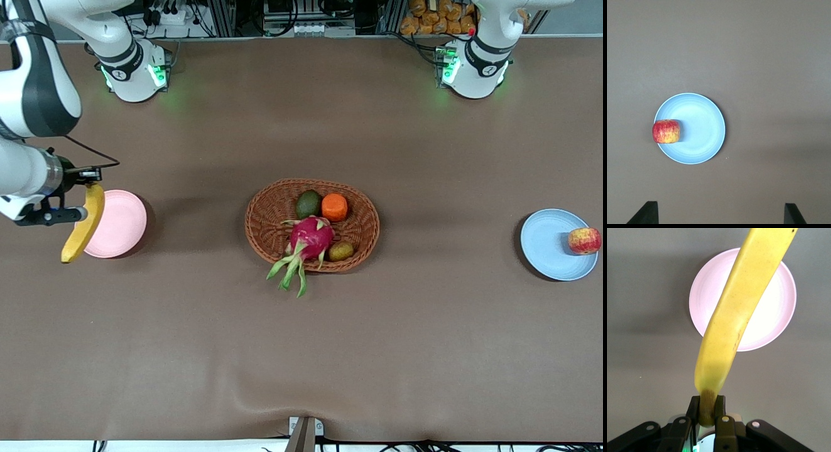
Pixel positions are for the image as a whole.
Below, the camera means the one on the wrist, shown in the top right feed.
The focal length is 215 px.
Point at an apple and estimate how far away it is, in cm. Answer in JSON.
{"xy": [666, 131], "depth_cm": 54.8}
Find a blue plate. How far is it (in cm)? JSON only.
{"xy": [698, 129], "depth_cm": 61.1}
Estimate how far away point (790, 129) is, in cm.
60.6
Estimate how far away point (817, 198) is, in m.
0.64
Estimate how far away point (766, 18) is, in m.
0.56
